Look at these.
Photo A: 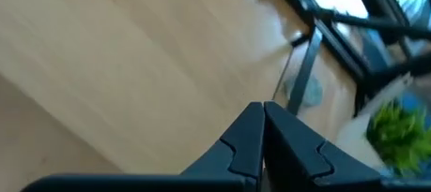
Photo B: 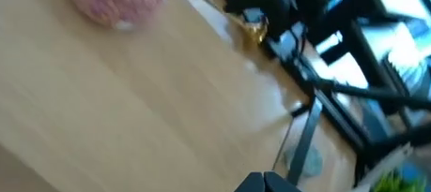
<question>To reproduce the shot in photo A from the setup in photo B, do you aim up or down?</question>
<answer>down</answer>
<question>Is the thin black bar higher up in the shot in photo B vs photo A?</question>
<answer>no</answer>
